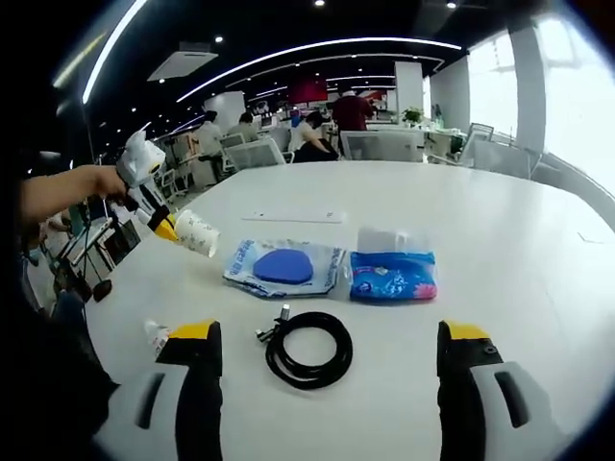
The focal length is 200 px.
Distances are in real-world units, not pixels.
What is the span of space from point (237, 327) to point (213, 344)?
0.741ft

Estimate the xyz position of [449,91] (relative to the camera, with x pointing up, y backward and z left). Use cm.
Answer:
(340.6, -324.8, -295.9)

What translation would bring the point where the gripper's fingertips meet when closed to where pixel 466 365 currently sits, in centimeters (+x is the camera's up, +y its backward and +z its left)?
(0.4, 7.5, -4.5)

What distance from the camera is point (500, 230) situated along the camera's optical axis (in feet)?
1.28

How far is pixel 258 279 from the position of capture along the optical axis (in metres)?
0.35

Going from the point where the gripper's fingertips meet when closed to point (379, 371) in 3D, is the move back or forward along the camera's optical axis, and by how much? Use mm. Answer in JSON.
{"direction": "forward", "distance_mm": 74}

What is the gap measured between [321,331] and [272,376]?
0.09 meters

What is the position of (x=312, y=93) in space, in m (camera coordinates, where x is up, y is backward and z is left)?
(2.395, -2.845, 0.201)

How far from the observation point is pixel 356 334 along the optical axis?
0.25 meters

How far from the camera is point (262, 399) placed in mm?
179

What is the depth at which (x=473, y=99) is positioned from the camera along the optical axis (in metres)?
2.55

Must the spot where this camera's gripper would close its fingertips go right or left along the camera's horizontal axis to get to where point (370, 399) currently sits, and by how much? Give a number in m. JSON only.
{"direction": "right", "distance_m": 0.041}

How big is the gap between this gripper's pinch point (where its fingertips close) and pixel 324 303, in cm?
18.4

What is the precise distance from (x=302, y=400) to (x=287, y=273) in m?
0.22

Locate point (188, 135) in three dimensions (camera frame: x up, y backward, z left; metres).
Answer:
(2.494, -3.829, 3.419)

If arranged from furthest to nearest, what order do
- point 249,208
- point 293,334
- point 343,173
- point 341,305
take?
point 343,173, point 249,208, point 341,305, point 293,334

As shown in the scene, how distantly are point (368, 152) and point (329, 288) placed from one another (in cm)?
102.0

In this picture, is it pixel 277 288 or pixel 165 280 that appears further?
pixel 165 280

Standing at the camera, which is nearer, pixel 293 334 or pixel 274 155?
pixel 293 334

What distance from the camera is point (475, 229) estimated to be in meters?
0.41

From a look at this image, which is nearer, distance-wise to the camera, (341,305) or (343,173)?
(341,305)

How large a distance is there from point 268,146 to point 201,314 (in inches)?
39.81

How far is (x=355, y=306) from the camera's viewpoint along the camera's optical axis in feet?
0.96

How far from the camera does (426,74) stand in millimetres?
3808

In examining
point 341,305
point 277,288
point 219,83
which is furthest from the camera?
point 219,83

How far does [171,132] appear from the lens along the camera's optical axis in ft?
12.92

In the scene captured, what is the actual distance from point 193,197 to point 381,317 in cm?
425.4
